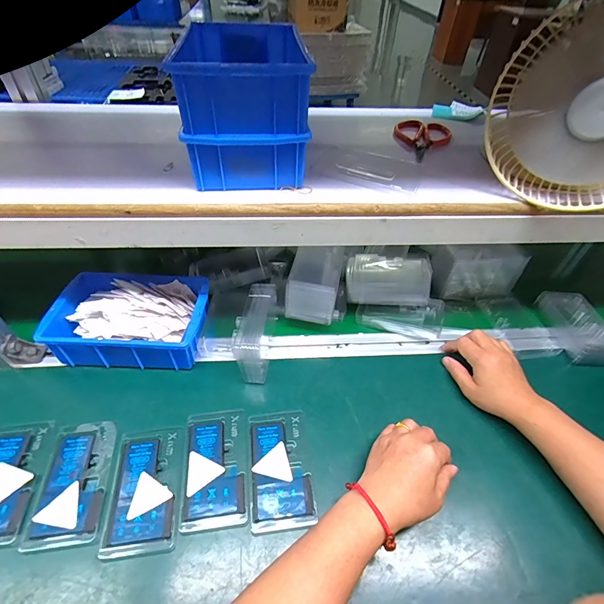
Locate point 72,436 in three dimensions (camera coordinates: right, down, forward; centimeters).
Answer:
(-27.5, 16.2, 42.6)

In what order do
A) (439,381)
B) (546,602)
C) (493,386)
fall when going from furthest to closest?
1. (439,381)
2. (493,386)
3. (546,602)

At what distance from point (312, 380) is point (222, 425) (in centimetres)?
13.4

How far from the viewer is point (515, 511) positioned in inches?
15.68

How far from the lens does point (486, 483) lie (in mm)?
418

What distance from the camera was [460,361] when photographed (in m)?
0.503

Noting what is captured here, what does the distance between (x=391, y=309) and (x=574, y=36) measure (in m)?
0.374

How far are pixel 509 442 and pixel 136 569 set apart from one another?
1.449 feet

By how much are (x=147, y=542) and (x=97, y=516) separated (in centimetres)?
6.3

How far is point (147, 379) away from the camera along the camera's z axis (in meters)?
0.486

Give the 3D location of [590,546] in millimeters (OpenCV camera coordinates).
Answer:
(304, 257, 373)

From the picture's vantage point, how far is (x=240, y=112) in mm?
337

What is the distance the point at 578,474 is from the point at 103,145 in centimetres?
77.6

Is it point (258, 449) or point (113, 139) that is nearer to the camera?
point (258, 449)

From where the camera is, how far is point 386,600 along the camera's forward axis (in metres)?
0.343

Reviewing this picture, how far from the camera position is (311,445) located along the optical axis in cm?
42.9

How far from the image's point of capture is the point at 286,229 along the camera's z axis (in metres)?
0.406

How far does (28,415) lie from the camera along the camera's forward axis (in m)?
0.443

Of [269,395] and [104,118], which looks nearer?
[269,395]

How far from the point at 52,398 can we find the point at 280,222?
0.376 meters

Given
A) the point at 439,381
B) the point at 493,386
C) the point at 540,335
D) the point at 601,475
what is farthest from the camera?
the point at 540,335

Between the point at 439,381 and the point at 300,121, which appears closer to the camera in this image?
the point at 300,121

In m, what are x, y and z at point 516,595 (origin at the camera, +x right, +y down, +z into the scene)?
(0.209, 0.285, 0.345)
